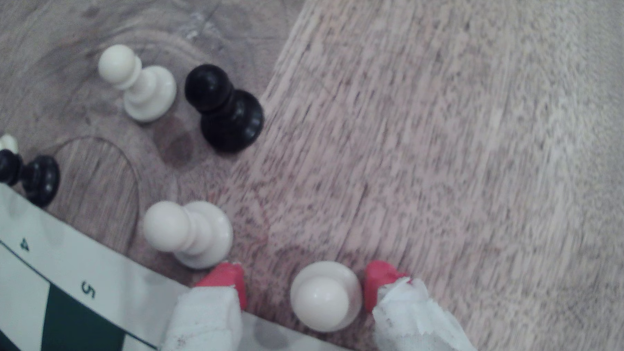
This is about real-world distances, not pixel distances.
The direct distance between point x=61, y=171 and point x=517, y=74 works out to 0.16 m.
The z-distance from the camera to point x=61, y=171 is 0.13 m.
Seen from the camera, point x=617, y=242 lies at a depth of 0.10 m.
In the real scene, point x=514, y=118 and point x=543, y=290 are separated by 0.05 m, point to point.
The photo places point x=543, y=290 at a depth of 0.10 m.
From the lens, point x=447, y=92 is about 0.12 m away.
